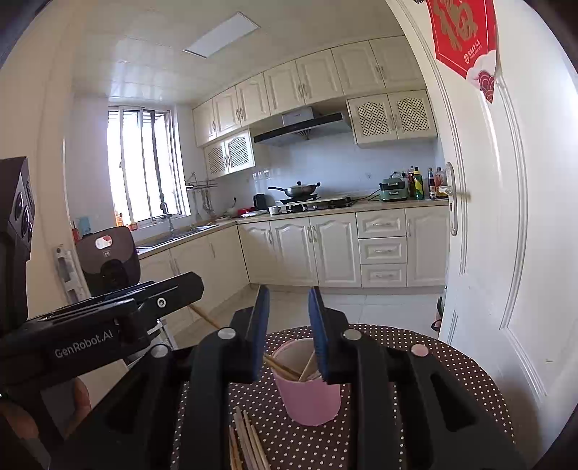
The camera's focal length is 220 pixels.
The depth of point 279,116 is 6.6 feet.
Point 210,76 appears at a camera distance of 5.8 feet.
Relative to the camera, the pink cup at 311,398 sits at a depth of 0.7 feet.
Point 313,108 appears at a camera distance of 6.1 feet.
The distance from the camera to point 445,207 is 4.5 feet.
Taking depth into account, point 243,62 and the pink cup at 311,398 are 7.9 feet apart.
